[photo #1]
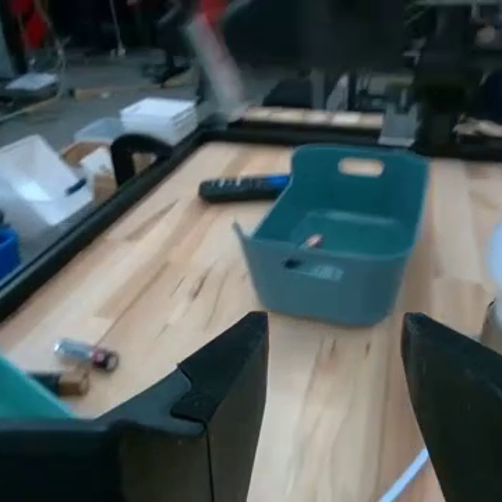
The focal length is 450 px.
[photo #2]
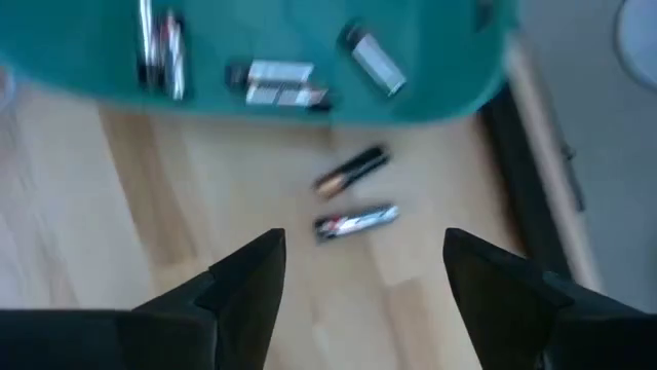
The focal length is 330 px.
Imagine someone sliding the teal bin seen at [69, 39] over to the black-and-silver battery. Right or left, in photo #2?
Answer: Right.
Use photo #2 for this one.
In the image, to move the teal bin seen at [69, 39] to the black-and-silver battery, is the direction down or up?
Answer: Down.
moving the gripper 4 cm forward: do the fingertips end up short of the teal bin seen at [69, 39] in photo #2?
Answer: Yes.
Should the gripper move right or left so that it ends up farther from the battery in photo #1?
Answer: Right.
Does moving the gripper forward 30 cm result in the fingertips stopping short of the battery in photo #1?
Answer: No.
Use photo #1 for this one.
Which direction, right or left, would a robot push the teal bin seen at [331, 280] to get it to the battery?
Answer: Left.
